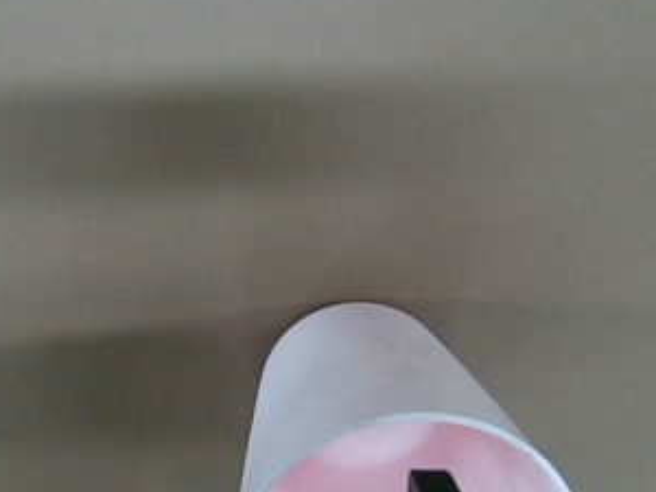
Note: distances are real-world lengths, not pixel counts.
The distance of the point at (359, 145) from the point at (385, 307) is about 4.9 cm.
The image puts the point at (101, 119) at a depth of 22.8 cm.
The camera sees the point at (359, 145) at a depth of 24.1 cm.
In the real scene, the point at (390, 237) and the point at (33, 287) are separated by 10.5 cm, point to point.
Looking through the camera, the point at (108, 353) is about 25.1 cm away.
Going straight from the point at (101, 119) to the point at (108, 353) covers 7.1 cm.
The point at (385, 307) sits 25.6 cm from the camera.
